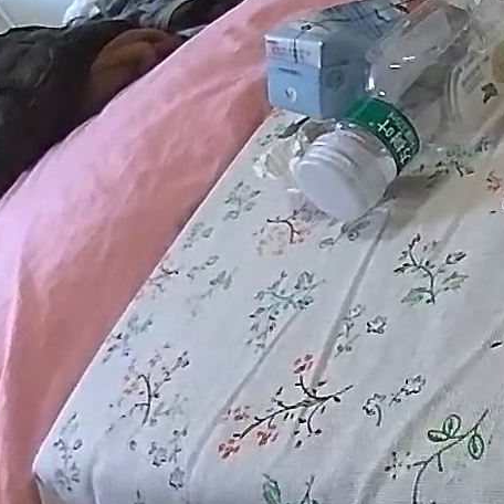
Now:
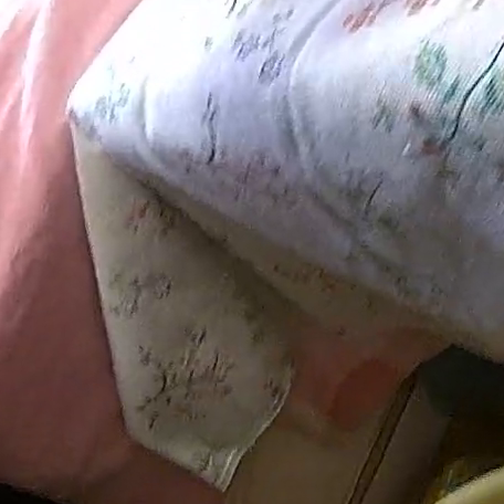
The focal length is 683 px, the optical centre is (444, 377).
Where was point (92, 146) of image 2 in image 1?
[55, 503]
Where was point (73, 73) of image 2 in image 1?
[34, 440]
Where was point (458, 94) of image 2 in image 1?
out of view
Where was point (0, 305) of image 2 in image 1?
out of view
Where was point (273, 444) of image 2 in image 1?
out of view
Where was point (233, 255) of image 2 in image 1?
out of view
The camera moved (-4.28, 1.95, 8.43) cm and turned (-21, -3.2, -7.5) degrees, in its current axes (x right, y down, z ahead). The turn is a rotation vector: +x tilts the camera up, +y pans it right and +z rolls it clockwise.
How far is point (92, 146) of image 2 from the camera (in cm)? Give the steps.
Match in image 1: (55, 503)
Lens distortion: too large to triangulate
Estimated depth: about 26.2 cm
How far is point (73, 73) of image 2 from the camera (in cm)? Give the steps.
Match in image 1: (34, 440)
Lens distortion: too large to triangulate
Estimated depth: about 26.9 cm
